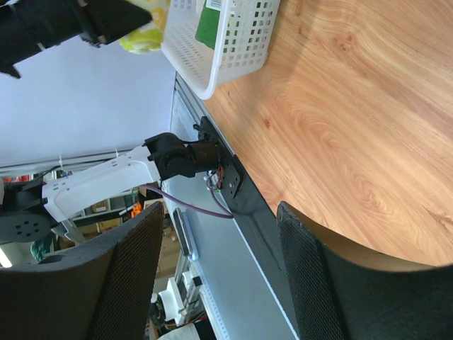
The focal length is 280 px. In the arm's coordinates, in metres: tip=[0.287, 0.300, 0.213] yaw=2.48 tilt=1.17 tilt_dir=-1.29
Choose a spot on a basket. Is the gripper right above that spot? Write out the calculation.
Basket: at (245, 23)
Spot straight below the gripper: (424, 160)
Gap right in the image ≈ -0.190 m
Gap up in the image ≈ 0.137 m
Image right, in the arm's axes = (cos(yaw), sin(yaw)) = (cos(2.48), sin(2.48)) = (-0.789, 0.614)
Image up, in the arm's axes = (-sin(yaw), cos(yaw)) = (-0.614, -0.789)
Move = gap right × image right + gap up × image up = -0.190 × (-0.789, 0.614) + 0.137 × (-0.614, -0.789) = (0.066, -0.225) m
Target = tip + move = (0.287, 0.300) + (0.066, -0.225) = (0.353, 0.075) m
Length of the move = √(0.066² + (-0.225)²) = 0.234 m
Lined up (within 0.02 m)? 0.234 ≥ 0.02, so no
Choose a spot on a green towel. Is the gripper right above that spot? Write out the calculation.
Green towel: at (208, 25)
Spot straight below the gripper: (424, 160)
Gap right in the image ≈ -0.261 m
Gap up in the image ≈ 0.145 m
Image right, in the arm's axes = (cos(yaw), sin(yaw)) = (cos(2.48), sin(2.48)) = (-0.789, 0.614)
Image up, in the arm's axes = (-sin(yaw), cos(yaw)) = (-0.614, -0.789)
Move = gap right × image right + gap up × image up = -0.261 × (-0.789, 0.614) + 0.145 × (-0.614, -0.789) = (0.117, -0.275) m
Target = tip + move = (0.287, 0.300) + (0.117, -0.275) = (0.404, 0.025) m
Length of the move = √(0.117² + (-0.275)²) = 0.299 m
Lined up (within 0.02 m)? 0.299 ≥ 0.02, so no
